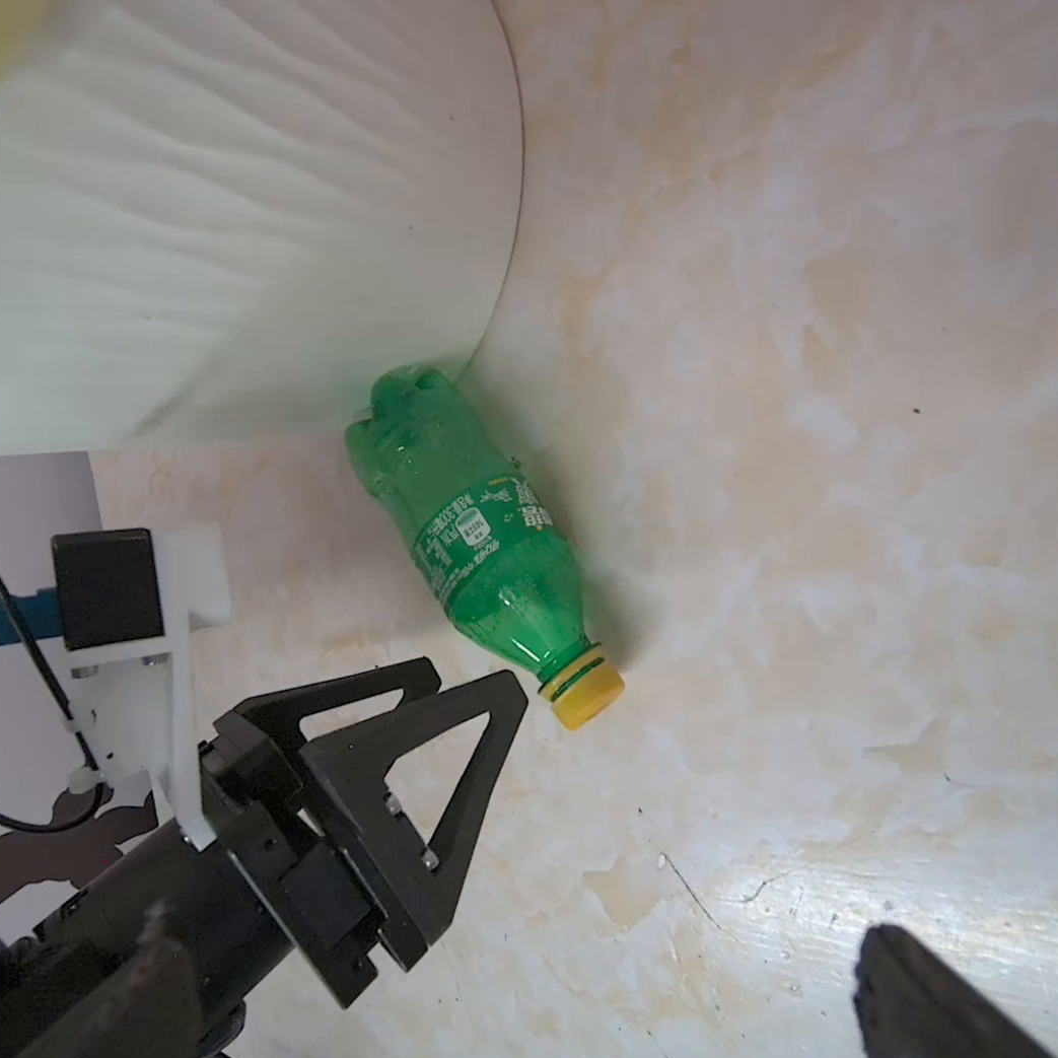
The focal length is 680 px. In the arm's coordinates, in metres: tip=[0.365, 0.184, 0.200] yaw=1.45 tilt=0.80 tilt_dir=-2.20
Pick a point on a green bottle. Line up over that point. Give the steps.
Green bottle: at (488, 547)
Going straight down, the gripper lands at: (879, 686)
Error right in the picture ≈ -0.134 m
Error up in the picture ≈ 0.042 m
Picture right, in the arm's axes = (cos(yaw), sin(yaw)) = (cos(1.45), sin(1.45)) = (0.121, 0.993)
Picture up, in the arm's axes = (-sin(yaw), cos(yaw)) = (-0.993, 0.121)
Move = error right · picture right + error up · picture up = -0.134 · (0.121, 0.993) + 0.042 · (-0.993, 0.121) = (-0.058, -0.128) m
Target = tip + move = (0.365, 0.184) + (-0.058, -0.128) = (0.307, 0.056) m
Length of the move = √((-0.058)² + (-0.128)²) = 0.141 m
Lined up before the move (within 0.02 m)? 0.141 ≥ 0.02, so no
